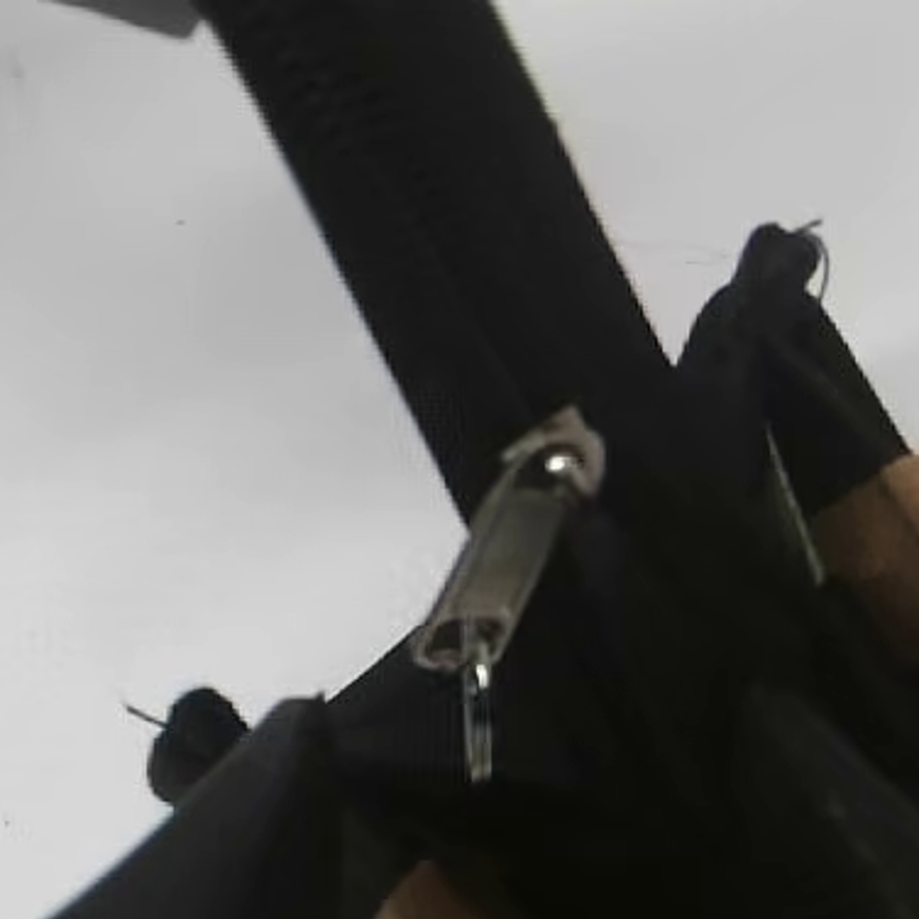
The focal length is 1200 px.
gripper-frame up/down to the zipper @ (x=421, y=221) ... 0.056 meters up
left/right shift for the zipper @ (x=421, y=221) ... 0.009 meters to the left
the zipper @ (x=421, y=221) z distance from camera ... 0.099 meters
